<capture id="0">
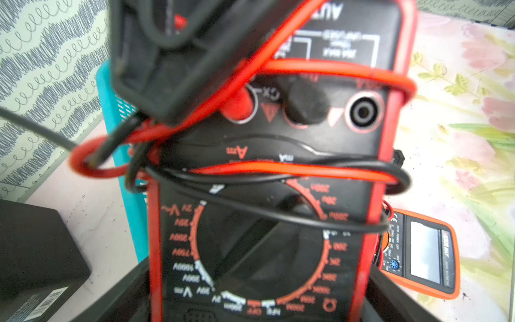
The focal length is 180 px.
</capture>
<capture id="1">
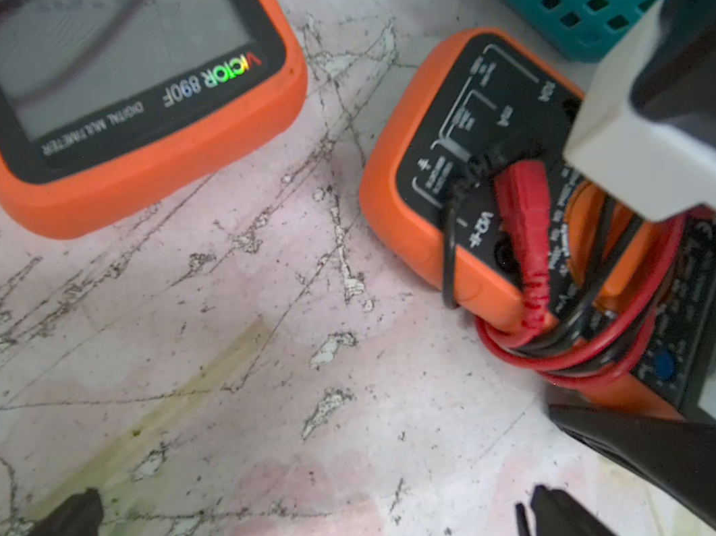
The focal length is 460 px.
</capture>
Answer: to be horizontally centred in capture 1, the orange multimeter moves right.
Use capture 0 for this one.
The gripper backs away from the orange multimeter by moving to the left.
